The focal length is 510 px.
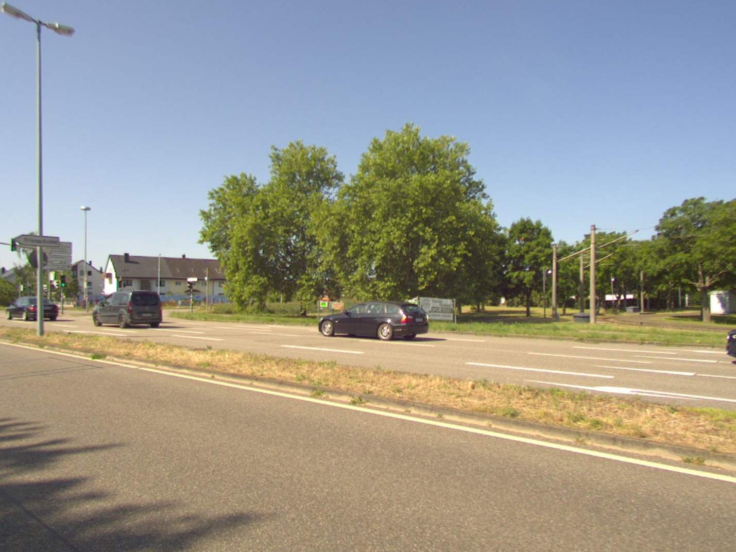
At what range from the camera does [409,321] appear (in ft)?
57.9

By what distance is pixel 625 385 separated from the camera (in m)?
8.49

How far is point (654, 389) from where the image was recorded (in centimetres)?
823

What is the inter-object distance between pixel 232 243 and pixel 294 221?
5737mm

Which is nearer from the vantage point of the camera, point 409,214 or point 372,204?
point 409,214

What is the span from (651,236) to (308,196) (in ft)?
101

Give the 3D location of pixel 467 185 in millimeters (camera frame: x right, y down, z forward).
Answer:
(7259, -6510, 38458)

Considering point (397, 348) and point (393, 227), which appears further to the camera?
point (393, 227)

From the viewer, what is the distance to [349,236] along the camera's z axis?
3681 centimetres

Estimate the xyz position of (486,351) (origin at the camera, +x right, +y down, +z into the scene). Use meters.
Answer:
(3.33, 2.08, 14.72)

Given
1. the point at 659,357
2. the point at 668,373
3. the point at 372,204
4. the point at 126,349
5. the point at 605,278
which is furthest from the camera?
the point at 605,278

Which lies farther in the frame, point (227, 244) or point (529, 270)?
point (529, 270)

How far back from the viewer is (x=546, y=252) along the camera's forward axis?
53100 mm

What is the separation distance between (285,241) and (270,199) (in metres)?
4.91

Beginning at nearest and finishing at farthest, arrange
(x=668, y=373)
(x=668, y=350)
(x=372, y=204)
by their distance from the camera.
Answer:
(x=668, y=373)
(x=668, y=350)
(x=372, y=204)

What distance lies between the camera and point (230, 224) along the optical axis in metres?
48.8

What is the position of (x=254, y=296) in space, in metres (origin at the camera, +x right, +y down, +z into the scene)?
(-9.84, 1.74, 43.83)

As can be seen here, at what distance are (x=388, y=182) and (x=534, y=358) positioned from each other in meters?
24.5

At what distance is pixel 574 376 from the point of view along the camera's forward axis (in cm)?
964

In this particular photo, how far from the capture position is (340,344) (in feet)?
53.5

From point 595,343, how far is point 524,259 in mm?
36049

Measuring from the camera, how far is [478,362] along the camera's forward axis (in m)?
11.7

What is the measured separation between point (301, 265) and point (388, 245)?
39.1 ft
